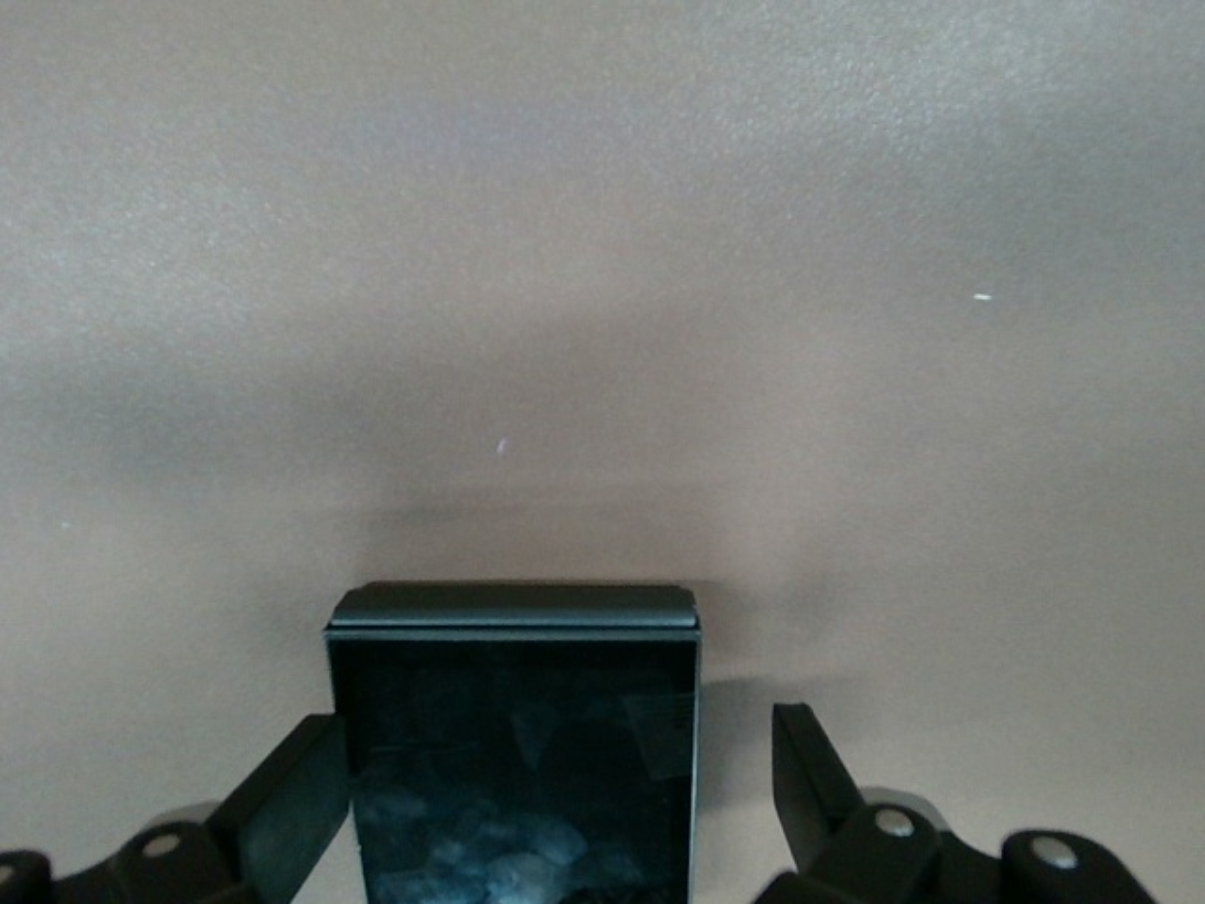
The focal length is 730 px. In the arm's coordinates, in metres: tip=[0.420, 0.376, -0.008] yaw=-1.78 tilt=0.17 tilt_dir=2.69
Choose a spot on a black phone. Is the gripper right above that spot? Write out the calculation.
Black phone: at (518, 735)
Going straight down, the gripper lands at: (558, 720)
Error right in the image ≈ -0.005 m
Error up in the image ≈ 0.011 m, after correcting for the viewing angle (in raw pixels, the point is below the landing spot)
Image right, in the arm's axes = (cos(yaw), sin(yaw)) = (cos(-1.78), sin(-1.78)) = (-0.208, -0.978)
Image up, in the arm's axes = (-sin(yaw), cos(yaw)) = (0.978, -0.208)
Move = error right * image right + error up * image up = -0.005 * (-0.208, -0.978) + 0.011 * (0.978, -0.208) = (0.012, 0.003) m
New position = tip + move = (0.420, 0.376) + (0.012, 0.003) = (0.432, 0.379) m
Distance to move = sqrt(0.012^2 + 0.003^2) = 0.012 m
Lined up (within 0.02 m)? 0.012 < 0.02, so yes
